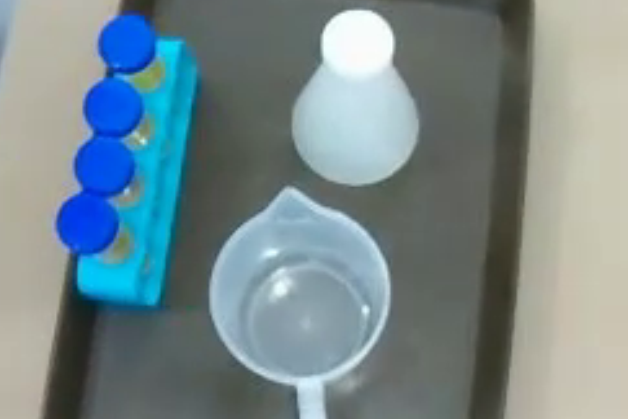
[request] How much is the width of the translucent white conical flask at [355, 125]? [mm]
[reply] Approximately 71 millimetres
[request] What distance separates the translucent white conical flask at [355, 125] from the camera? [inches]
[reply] Approximately 21.5 inches
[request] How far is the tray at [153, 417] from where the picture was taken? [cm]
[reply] Approximately 60.5 centimetres
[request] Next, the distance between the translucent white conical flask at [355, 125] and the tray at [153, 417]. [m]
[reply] Approximately 0.228 metres
